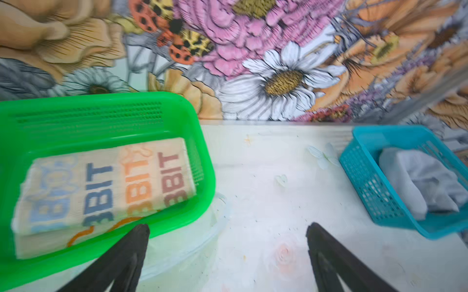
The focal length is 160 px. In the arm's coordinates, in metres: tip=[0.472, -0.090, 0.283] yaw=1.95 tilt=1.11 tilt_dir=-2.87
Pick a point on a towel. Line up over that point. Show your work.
Towel: pixel (88, 192)
Spot straight below the gripper: (195, 258)
Gap right in the picture ≈ -0.196 m
Gap up in the picture ≈ 0.087 m
Picture right, in the arm's axes = (cos(yaw), sin(yaw)) = (cos(1.95), sin(1.95)) = (-0.370, 0.929)
Picture up, in the arm's axes = (-sin(yaw), cos(yaw)) = (-0.929, -0.370)
Move = gap right × picture right + gap up × picture up = -0.196 × (-0.370, 0.929) + 0.087 × (-0.929, -0.370) = (-0.008, -0.214) m
Goal = tip + move = (0.472, -0.090) + (-0.008, -0.214) = (0.464, -0.304) m
Length of the move = √((-0.008)² + (-0.214)²) = 0.214 m
Lined up already (within 0.02 m)? 0.214 ≥ 0.02, so no
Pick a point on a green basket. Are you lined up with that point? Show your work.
Green basket: pixel (54, 126)
Spot straight below the gripper: (195, 258)
Gap right in the picture ≈ -0.297 m
Gap up in the picture ≈ 0.197 m
Picture right, in the arm's axes = (cos(yaw), sin(yaw)) = (cos(1.95), sin(1.95)) = (-0.370, 0.929)
Picture up, in the arm's axes = (-sin(yaw), cos(yaw)) = (-0.929, -0.370)
Move = gap right × picture right + gap up × picture up = -0.297 × (-0.370, 0.929) + 0.197 × (-0.929, -0.370) = (-0.073, -0.349) m
Goal = tip + move = (0.472, -0.090) + (-0.073, -0.349) = (0.399, -0.439) m
Length of the move = √((-0.073)² + (-0.349)²) = 0.357 m
Lined up (within 0.02 m)? 0.357 ≥ 0.02, so no
